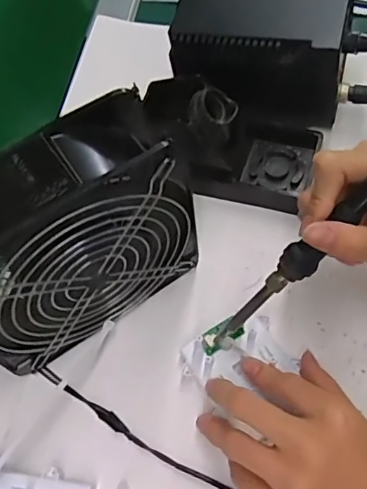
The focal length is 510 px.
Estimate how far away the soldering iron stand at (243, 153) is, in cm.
42.1
